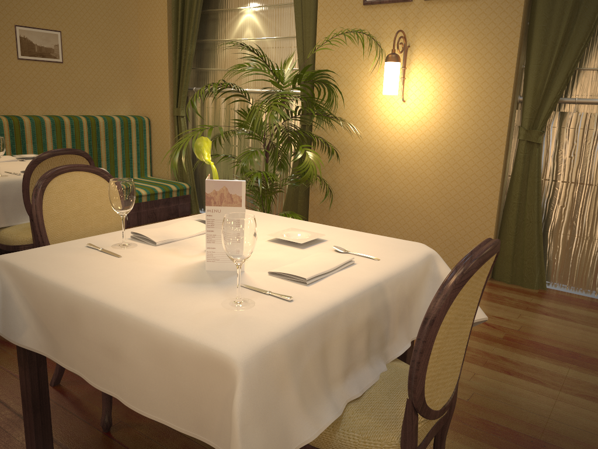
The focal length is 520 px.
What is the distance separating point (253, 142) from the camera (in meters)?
5.24

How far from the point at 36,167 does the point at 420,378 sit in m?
2.40

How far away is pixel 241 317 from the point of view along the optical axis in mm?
1225

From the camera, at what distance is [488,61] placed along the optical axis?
11.9ft

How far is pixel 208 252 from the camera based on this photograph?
1.54 metres

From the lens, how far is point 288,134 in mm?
4534

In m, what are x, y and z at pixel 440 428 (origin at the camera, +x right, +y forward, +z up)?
(0.39, 1.42, -0.56)

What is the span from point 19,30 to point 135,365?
4.54m

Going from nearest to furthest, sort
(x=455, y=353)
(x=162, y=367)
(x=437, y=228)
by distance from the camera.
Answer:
(x=162, y=367)
(x=455, y=353)
(x=437, y=228)

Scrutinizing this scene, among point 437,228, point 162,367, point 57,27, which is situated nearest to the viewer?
point 162,367

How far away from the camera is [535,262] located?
12.1ft

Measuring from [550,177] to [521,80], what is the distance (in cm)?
72

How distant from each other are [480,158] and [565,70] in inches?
30.6

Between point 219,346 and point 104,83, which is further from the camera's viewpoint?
point 104,83

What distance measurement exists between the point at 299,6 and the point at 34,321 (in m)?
3.75

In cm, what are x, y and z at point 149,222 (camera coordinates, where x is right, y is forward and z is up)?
(-150, 519, 2)

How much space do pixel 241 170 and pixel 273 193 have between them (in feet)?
1.03

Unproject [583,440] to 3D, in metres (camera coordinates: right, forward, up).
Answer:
(1.12, 2.04, -0.85)

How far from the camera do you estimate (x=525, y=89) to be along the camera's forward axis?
3.57 meters

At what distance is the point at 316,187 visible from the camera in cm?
426

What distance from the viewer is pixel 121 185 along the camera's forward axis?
1.68 meters

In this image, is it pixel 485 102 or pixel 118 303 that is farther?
pixel 485 102

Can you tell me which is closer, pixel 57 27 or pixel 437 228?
pixel 437 228
